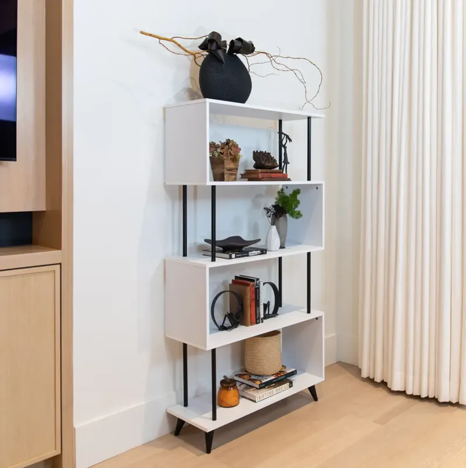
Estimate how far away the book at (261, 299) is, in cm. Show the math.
Endpoints: (261, 280), (261, 322)
Physical size ≈ 19.2 cm
Apparent size = 322 − 280 = 42 px
Focal length ≈ 540 px
Depth = focal length × physical size ÷ apparent size = 540 × 19.2 ÷ 42 = 246.9 cm
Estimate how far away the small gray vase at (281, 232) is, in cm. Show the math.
Endpoints: (281, 215), (281, 248)
Physical size ≈ 16.1 cm
Apparent size = 248 − 215 = 33 px
Depth = focal length × physical size ÷ apparent size = 540 × 16.1 ÷ 33 = 263.5 cm
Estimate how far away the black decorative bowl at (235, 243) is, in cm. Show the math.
Endpoints: (208, 243), (260, 238)
Physical size ≈ 22.6 cm
Apparent size = √((260 − 208)² + (243 − 238)²) = 52 px
Depth = focal length × physical size ÷ apparent size = 540 × 22.6 ÷ 52 = 234.7 cm
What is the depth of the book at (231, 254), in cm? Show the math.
Endpoints: (203, 255), (267, 251)
Physical size ≈ 28.1 cm
Apparent size = √((267 − 203)² + (255 − 251)²) = 64 px
Depth = focal length × physical size ÷ apparent size = 540 × 28.1 ÷ 64 = 237.1 cm
